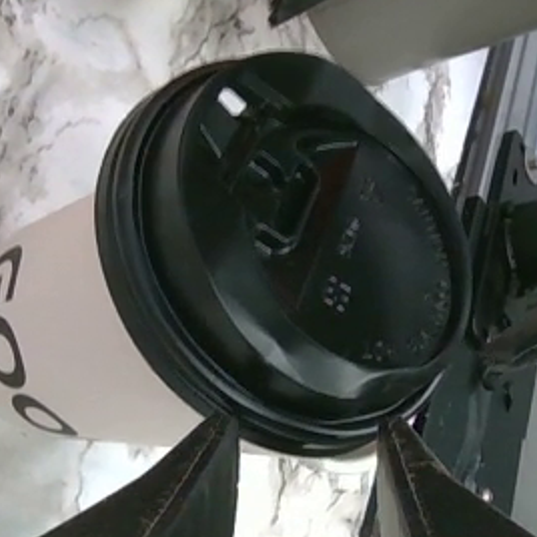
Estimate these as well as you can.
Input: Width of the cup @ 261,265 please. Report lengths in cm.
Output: 8 centimeters
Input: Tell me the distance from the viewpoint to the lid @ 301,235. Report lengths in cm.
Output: 16 centimeters
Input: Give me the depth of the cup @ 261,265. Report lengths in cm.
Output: 15 centimeters
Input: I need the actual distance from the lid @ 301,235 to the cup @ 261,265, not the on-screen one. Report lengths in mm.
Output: 16 millimeters
